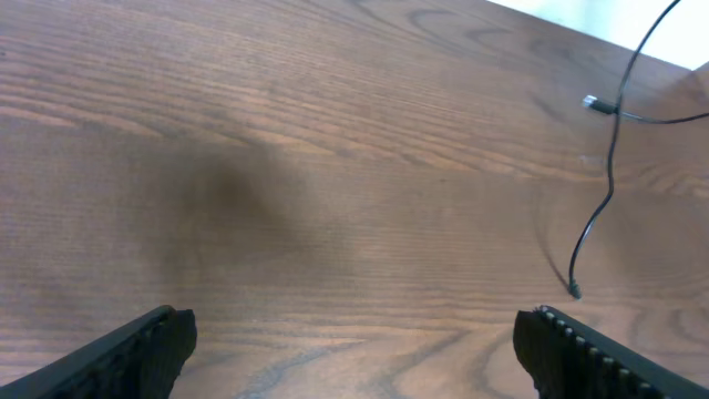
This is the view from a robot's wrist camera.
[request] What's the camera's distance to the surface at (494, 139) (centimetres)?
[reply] 47.9
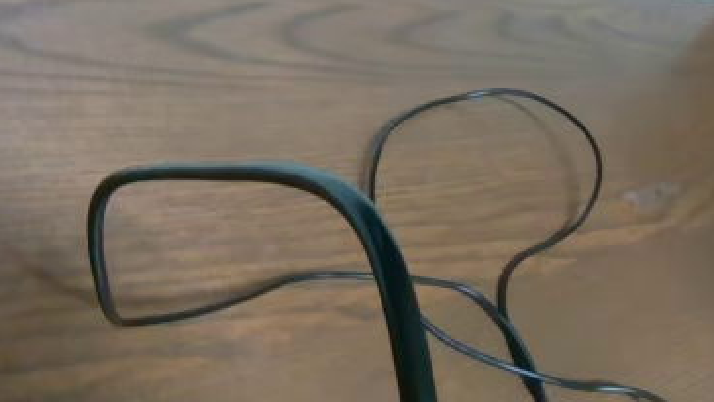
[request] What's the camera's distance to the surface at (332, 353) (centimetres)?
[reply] 36.5
